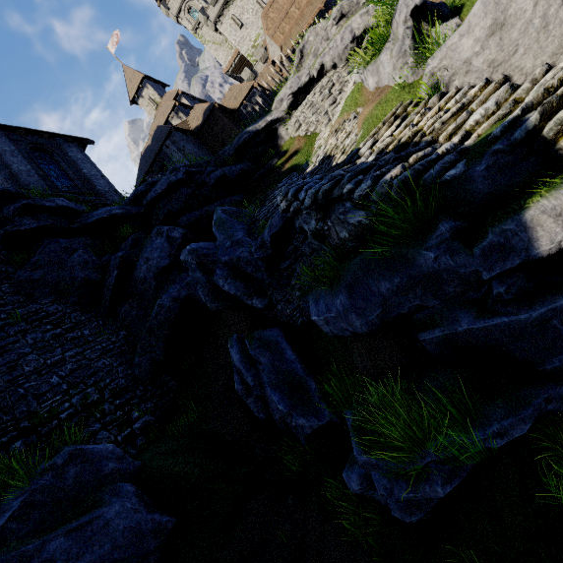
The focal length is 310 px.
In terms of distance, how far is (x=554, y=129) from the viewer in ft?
10.2

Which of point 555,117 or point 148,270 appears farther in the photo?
point 148,270

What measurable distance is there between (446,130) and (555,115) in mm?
2024

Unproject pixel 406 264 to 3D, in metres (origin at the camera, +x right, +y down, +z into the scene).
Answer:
(1.57, -0.22, 3.89)

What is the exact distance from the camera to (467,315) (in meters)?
4.06

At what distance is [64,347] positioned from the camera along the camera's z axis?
12212 millimetres

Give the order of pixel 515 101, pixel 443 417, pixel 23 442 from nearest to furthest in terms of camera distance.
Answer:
1. pixel 443 417
2. pixel 515 101
3. pixel 23 442

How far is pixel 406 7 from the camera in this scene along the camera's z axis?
7.32 metres

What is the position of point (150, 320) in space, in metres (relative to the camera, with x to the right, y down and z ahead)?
(-5.38, 1.59, 13.15)

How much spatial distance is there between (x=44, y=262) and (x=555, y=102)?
16.8 metres

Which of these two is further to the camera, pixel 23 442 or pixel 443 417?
pixel 23 442

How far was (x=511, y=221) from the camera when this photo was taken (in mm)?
2923

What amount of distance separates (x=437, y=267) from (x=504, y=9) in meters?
4.69

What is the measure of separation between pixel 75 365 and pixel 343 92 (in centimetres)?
1818

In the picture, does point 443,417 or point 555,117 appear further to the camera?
point 443,417

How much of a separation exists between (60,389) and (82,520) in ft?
21.8

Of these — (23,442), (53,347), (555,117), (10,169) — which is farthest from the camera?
(10,169)

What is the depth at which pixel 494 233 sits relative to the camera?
3031 millimetres

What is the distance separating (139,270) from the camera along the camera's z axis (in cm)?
1442

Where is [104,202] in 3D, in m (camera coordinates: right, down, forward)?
(-10.38, -4.68, 18.78)

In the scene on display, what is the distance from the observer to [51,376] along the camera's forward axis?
37.0 feet

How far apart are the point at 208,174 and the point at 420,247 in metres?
15.9

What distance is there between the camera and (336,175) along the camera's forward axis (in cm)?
613
